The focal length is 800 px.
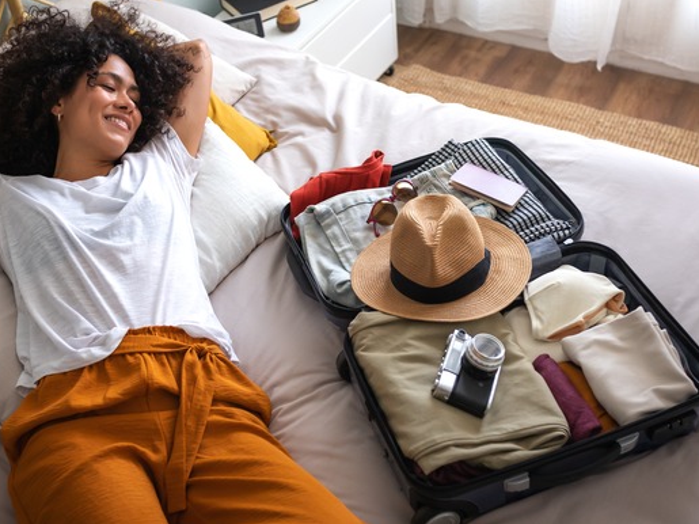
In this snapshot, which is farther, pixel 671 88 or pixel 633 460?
pixel 671 88

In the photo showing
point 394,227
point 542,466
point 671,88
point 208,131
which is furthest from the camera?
point 671,88

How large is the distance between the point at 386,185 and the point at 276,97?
0.49 metres

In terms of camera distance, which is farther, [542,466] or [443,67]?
[443,67]

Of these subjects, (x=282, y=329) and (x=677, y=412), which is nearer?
(x=677, y=412)

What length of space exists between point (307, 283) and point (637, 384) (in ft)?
2.11

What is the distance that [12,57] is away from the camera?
1.72m

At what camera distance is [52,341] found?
1.36 m

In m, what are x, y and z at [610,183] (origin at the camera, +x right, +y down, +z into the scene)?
(0.55, -0.16, 1.69)

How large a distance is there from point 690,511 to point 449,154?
86 cm

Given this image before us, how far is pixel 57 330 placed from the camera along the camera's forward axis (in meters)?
1.39

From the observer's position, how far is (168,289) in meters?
1.47

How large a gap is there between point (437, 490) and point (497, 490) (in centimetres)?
9

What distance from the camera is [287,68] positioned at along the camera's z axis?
2.13m

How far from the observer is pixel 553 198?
64.8 inches

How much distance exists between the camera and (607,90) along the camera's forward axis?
2876 mm

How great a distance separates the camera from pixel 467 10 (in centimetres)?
314

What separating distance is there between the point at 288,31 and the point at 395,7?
28.4 inches

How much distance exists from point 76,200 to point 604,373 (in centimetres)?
102

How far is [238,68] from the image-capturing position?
212 cm

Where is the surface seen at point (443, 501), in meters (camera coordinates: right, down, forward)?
(0.14, 0.35, 1.16)

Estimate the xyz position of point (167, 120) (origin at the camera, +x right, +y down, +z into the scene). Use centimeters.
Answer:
(-40, -31, 175)

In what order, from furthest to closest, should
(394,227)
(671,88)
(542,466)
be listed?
(671,88), (394,227), (542,466)
